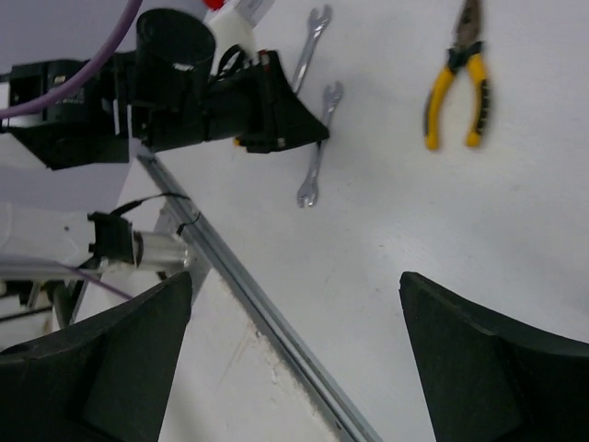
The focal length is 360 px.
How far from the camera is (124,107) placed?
296mm

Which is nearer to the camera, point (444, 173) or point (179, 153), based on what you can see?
point (444, 173)

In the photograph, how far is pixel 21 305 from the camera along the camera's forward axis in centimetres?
164.8

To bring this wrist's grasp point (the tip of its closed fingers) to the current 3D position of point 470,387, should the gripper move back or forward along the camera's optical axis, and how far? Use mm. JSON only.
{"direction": "back", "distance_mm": 60}

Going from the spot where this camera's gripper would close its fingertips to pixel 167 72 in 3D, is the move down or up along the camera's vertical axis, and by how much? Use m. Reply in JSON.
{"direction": "up", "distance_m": 0.135}

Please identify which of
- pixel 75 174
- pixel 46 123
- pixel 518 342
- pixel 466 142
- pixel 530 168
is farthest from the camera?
pixel 75 174

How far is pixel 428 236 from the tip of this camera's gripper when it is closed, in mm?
233

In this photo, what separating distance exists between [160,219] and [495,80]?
0.585m

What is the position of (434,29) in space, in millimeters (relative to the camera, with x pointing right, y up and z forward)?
(136, 194, 360)

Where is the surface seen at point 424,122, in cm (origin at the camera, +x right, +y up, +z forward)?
(12.5, 10.1, 35.9)

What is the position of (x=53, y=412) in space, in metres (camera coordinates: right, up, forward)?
(-0.045, -0.034, 0.065)

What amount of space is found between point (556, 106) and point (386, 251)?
7.47 inches

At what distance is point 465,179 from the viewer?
1.073 ft

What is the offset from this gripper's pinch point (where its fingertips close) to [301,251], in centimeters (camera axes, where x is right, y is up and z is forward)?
(0.5, -1.2, 30.3)

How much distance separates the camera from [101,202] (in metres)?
0.815

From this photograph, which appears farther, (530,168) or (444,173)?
(444,173)

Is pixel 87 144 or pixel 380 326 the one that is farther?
pixel 380 326

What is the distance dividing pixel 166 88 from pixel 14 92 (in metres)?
0.115

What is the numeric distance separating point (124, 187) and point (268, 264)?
1.655 ft

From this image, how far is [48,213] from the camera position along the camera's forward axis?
1.476ft

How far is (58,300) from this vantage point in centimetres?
118.2

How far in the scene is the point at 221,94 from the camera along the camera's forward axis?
33.5cm

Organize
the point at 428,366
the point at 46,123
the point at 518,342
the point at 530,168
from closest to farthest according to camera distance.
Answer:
the point at 518,342 → the point at 428,366 → the point at 46,123 → the point at 530,168

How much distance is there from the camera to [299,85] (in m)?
0.483

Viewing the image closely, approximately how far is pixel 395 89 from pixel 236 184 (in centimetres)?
27.6

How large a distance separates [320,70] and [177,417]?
0.584m

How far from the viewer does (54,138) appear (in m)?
0.282
